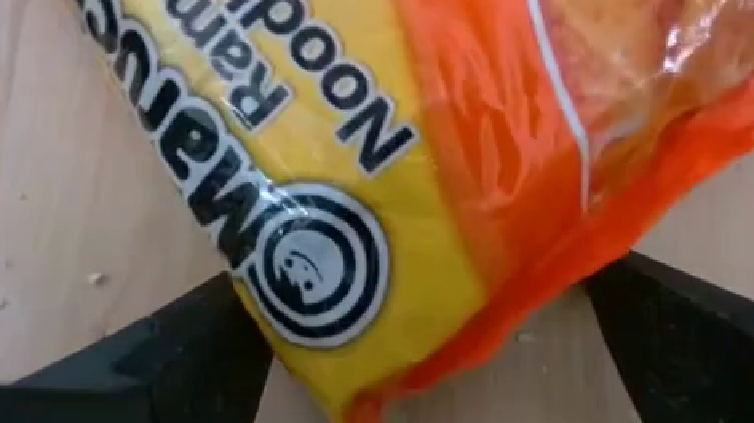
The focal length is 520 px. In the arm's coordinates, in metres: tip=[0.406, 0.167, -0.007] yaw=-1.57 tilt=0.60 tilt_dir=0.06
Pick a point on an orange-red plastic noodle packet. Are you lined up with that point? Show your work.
Orange-red plastic noodle packet: at (441, 83)
Spot straight below the gripper: (435, 277)
Offset right in the picture ≈ -0.001 m
Offset up in the picture ≈ 0.023 m
Picture right, in the arm's axes = (cos(yaw), sin(yaw)) = (cos(-1.57), sin(-1.57)) = (0.001, -1.000)
Picture up, in the arm's axes = (-sin(yaw), cos(yaw)) = (1.000, 0.001)
Move = offset right × picture right + offset up × picture up = -0.001 × (0.001, -1.000) + 0.023 × (1.000, 0.001) = (0.023, 0.001) m
New position = tip + move = (0.406, 0.167) + (0.023, 0.001) = (0.429, 0.168) m
Length of the move = √(0.023² + 0.001²) = 0.023 m
Lined up (within 0.02 m)? 0.023 ≥ 0.02, so no
